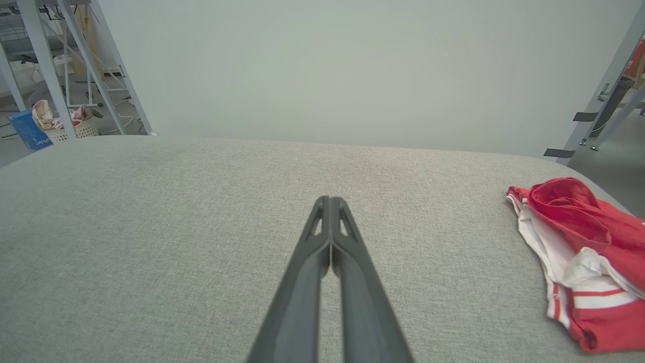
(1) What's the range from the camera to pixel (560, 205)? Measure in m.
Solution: 0.255m, roughly.
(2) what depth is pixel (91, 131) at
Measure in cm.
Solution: 134.5cm, roughly.
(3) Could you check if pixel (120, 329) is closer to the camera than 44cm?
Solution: yes
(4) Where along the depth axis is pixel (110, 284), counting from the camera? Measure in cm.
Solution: Approximately 22.5cm.
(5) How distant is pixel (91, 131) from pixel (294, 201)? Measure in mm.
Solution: They're about 1651mm apart.
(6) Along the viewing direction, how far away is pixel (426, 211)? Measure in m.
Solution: Approximately 0.293m.
